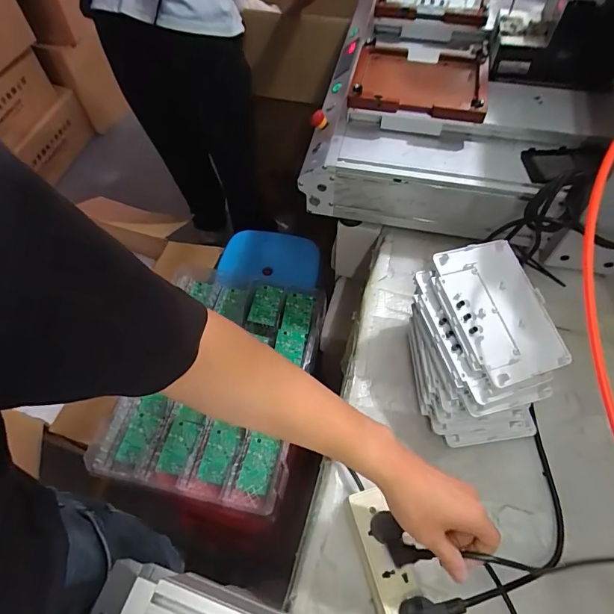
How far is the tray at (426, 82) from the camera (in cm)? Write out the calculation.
Opposite edges: (353, 73), (488, 89)
Real size ≈ 21.8 cm
Apparent size = √((488 − 353)² + (89 − 73)²) = 136 px
Focal length ≈ 420 px
Distance = focal length × real size / apparent size = 420 × 21.8 / 136 = 67.3 cm
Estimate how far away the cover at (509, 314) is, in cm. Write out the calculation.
Opposite edges: (465, 246), (531, 378)
Real size ≈ 18.9 cm
Apparent size = √((531 − 465)² + (378 − 246)²) = 148 px
Distance = focal length × real size / apparent size = 420 × 18.9 / 148 = 53.6 cm
